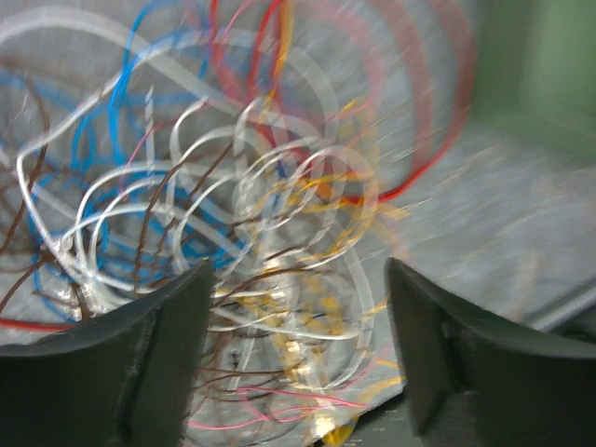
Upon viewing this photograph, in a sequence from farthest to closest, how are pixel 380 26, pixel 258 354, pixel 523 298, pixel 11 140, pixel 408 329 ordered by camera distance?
pixel 523 298 → pixel 380 26 → pixel 258 354 → pixel 11 140 → pixel 408 329

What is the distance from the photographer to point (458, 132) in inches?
11.56

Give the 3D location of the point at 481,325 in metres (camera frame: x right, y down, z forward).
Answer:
(0.040, 0.023, 0.082)

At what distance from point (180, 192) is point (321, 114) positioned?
0.109 metres

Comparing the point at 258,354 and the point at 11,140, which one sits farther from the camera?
the point at 258,354

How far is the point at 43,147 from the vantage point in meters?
0.198

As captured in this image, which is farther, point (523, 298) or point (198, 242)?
point (523, 298)

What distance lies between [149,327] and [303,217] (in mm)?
170

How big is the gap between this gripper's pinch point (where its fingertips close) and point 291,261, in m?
0.101

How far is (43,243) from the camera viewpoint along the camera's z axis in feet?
0.657

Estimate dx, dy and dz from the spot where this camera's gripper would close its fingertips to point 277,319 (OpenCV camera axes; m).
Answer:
(-0.016, 0.046, 0.099)

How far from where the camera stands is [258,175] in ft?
0.775

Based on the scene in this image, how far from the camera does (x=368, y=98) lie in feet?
0.869

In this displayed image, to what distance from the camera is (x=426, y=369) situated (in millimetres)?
102

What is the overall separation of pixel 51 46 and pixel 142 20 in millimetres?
51

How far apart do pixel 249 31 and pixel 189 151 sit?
8.7 centimetres

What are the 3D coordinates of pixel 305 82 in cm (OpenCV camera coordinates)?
(0.2, -9.7, 24.7)

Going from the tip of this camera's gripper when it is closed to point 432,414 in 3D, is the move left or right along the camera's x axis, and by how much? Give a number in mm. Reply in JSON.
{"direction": "right", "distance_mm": 37}

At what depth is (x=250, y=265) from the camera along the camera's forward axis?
24.0 cm

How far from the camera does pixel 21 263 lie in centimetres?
19.7

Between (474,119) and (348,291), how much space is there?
0.176 metres

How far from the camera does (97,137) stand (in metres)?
0.206

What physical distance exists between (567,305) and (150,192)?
38.1 cm

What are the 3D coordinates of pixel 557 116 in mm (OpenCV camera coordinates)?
(180, -77, 255)

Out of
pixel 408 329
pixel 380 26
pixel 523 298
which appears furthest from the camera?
pixel 523 298

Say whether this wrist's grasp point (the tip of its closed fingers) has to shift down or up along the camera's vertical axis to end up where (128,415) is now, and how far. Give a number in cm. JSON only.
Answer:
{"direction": "down", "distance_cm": 2.2}

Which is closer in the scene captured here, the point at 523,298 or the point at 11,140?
the point at 11,140
